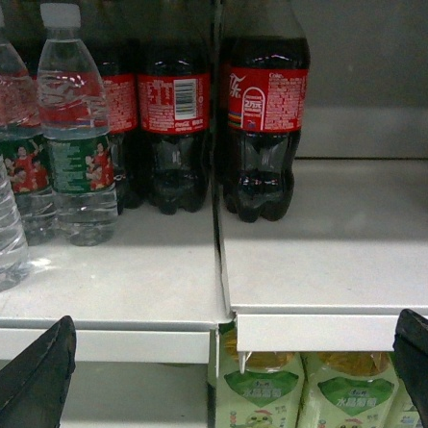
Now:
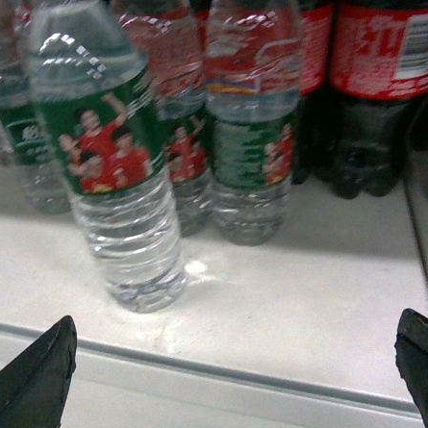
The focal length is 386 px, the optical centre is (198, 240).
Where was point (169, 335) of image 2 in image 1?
[11, 305]
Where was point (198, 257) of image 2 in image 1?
[45, 256]
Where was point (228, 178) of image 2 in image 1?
[61, 186]
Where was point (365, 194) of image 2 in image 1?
[181, 211]
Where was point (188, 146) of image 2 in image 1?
[29, 163]
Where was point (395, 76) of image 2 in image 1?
[175, 118]
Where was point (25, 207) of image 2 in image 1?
out of view
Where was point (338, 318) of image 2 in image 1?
[149, 282]
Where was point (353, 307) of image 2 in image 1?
[161, 274]
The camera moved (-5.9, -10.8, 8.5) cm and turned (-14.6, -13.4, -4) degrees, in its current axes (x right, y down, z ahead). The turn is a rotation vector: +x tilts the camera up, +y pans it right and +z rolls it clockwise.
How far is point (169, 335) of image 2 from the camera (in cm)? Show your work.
In image 1: (11, 305)
Lens distortion: small
Corrected for the turn = (11, 305) rotated by (14.6, 13.4, 4) degrees = (113, 195)
Shift in y = 195 − 335 = -140 px
Pixels from centre = 195 − 240 = -45 px
Depth = (focal length × move down − pixels from centre × move ahead) / shift = (386 × (-10.8) − (-45) × 8.5) / (-140) = (-4168.8 − (-382.5)) / (-140) = -3786.3 / (-140) = 27.0 cm
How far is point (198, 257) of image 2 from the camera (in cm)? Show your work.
In image 1: (45, 256)
Lens distortion: small
Corrected for the turn = (45, 256) rotated by (14.6, 13.4, 4) degrees = (143, 151)
Shift in y = 151 − 257 = -106 px
Pixels from centre = 151 − 240 = -89 px
Depth = (focal length × move down − pixels from centre × move ahead) / shift = (386 × (-10.8) − (-89) × 8.5) / (-106) = (-4168.8 − (-756.5)) / (-106) = -3412.3 / (-106) = 32.2 cm
